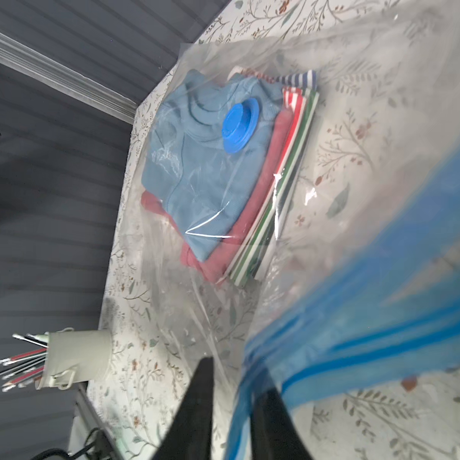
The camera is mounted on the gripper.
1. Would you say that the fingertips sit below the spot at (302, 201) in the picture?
yes
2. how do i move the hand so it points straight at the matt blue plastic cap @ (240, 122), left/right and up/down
0.2 in right / 2.4 in up
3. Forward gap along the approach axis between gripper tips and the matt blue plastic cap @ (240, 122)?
7.3 in
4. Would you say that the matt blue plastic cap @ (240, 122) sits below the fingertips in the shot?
no
